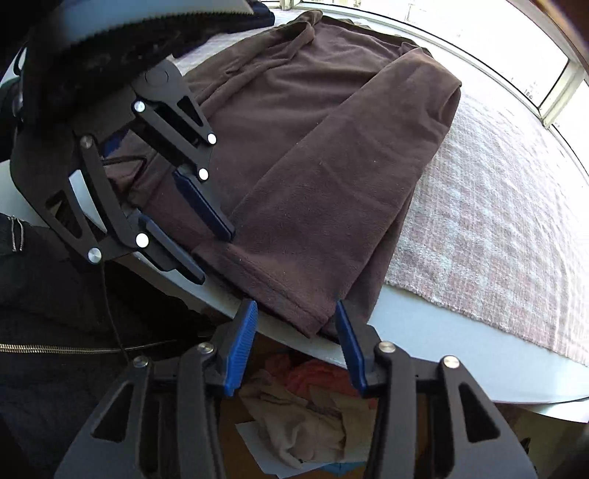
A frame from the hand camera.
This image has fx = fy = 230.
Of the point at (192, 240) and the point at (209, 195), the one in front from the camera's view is the point at (209, 195).
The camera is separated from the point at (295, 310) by fourteen centimetres.
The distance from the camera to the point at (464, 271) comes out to fifteen centimetres.
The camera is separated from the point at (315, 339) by fifteen centimetres.
